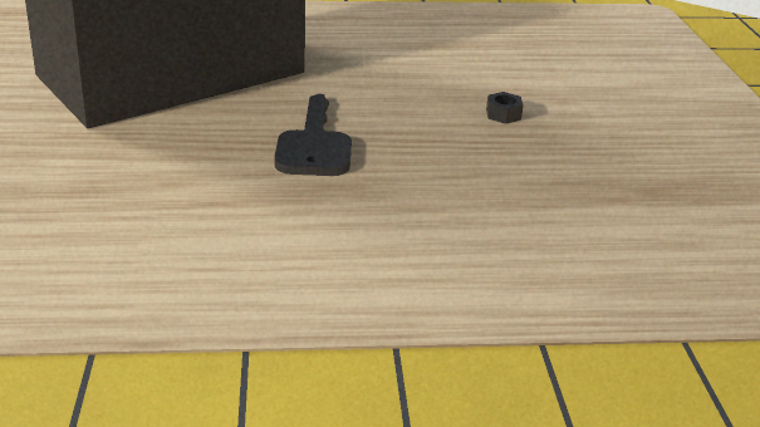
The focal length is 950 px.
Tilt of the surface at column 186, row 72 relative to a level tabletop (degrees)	90
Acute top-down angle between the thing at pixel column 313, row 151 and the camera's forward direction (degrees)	1
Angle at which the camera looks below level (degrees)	33
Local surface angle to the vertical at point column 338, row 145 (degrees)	90
